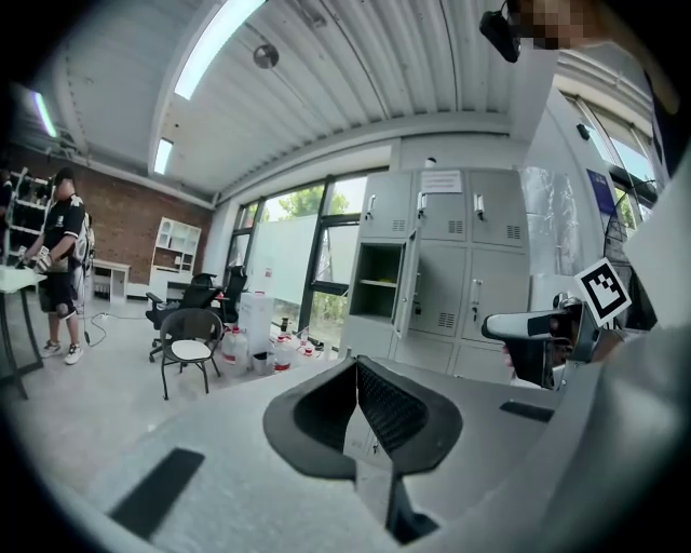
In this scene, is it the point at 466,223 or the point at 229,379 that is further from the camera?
the point at 229,379

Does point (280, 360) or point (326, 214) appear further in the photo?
point (326, 214)

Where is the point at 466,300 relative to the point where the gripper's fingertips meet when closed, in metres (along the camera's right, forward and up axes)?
(0.516, 0.532, -0.054)

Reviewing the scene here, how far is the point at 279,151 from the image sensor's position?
6.416 ft

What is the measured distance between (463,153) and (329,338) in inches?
92.01

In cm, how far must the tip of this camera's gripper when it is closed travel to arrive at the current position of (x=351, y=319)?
80.1

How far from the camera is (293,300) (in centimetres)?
218.2

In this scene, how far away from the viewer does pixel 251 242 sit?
276.6 centimetres

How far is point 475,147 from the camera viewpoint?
40.61 inches

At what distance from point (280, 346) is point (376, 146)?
230.1 cm

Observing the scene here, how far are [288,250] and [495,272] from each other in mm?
2358

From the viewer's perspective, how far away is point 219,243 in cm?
294.1

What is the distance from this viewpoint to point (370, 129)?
1394 mm

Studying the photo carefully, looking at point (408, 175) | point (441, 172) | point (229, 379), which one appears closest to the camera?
point (441, 172)

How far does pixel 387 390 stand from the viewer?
7.5 centimetres

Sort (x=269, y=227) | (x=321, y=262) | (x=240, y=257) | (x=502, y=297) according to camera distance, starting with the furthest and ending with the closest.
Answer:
1. (x=240, y=257)
2. (x=269, y=227)
3. (x=321, y=262)
4. (x=502, y=297)

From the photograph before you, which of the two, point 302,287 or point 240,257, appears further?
point 240,257

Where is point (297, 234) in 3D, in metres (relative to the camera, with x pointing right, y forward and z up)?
(-0.767, 2.272, 0.612)

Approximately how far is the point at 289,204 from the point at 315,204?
23.70 inches

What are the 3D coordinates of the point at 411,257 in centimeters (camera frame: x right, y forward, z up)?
(23.8, 60.8, 7.5)

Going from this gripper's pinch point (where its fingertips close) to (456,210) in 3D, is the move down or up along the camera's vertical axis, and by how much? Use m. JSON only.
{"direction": "up", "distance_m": 0.388}

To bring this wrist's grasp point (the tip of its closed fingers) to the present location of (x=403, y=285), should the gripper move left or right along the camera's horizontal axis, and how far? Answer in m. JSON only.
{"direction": "right", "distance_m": 0.218}

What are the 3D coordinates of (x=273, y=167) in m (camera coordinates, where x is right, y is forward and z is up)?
(-1.180, 2.115, 1.684)

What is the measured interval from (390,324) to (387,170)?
69.96 inches

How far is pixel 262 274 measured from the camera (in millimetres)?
1698

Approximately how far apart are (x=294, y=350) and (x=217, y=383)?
2.752 ft

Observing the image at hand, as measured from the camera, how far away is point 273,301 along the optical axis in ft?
5.914
